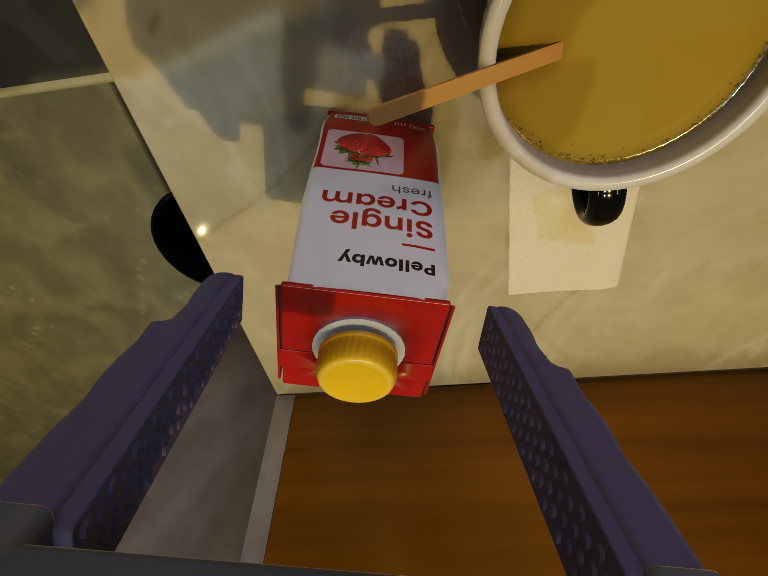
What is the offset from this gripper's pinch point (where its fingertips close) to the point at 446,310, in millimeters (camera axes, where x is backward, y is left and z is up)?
(11, -26, 1)

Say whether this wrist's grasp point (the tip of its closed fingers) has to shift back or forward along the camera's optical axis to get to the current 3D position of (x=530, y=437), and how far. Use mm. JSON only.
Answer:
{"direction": "back", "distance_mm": 51}

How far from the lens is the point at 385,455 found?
361 mm

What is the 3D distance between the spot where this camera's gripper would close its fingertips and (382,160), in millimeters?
75

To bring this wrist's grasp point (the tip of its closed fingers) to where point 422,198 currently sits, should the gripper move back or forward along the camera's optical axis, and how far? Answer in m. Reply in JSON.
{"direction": "forward", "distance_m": 0.025}

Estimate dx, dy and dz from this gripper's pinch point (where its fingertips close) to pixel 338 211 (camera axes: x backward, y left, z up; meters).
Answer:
(-0.012, 0.010, 0.036)

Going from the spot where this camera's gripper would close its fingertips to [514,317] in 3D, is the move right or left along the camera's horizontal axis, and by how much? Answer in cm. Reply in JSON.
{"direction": "right", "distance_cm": 4.8}

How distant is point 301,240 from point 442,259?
0.158 ft

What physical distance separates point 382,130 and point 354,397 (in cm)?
12.5

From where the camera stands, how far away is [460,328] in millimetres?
347

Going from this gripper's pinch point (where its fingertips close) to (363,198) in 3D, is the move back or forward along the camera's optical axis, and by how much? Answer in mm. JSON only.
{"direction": "forward", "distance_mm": 19}

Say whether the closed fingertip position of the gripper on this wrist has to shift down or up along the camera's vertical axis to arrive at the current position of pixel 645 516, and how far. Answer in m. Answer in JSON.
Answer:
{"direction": "down", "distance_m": 0.031}

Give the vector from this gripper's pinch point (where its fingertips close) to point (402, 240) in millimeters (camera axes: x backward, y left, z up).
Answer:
(-5, -13, 25)

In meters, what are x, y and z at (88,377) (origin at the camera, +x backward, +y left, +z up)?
(-1.830, 1.088, -0.330)

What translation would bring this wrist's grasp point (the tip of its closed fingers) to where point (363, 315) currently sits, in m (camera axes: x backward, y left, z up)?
(0.008, 0.000, -0.001)

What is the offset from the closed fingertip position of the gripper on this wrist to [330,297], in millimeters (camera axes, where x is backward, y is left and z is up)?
(13, 10, 5)

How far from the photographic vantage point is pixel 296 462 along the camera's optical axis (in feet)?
1.206

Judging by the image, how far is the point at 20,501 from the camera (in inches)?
2.82

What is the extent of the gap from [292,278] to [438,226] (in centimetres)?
5.9

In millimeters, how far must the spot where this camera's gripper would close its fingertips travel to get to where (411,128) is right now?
109
